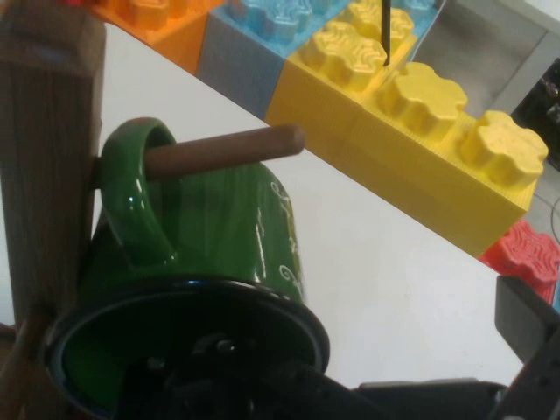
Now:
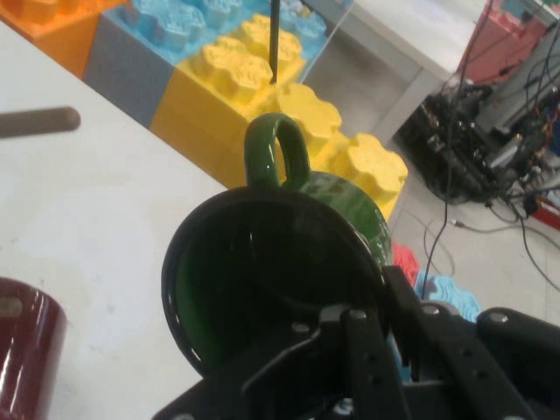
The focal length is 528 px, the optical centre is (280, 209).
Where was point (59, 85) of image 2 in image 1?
[185, 91]
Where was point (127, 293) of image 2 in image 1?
hidden
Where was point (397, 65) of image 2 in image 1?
[518, 30]
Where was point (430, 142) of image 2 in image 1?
[549, 113]
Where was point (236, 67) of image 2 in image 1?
[349, 53]
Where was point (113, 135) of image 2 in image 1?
hidden
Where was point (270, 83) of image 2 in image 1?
[384, 65]
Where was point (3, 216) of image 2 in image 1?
hidden
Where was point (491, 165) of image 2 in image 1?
out of view
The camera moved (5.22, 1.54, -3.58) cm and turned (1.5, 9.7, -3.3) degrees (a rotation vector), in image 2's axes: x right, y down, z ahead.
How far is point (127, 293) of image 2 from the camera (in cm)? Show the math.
In image 1: hidden, so can't triangulate
Depth ≈ 48.7 cm
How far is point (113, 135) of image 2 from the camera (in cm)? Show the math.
In image 1: hidden, so can't triangulate
Depth ≈ 59.3 cm
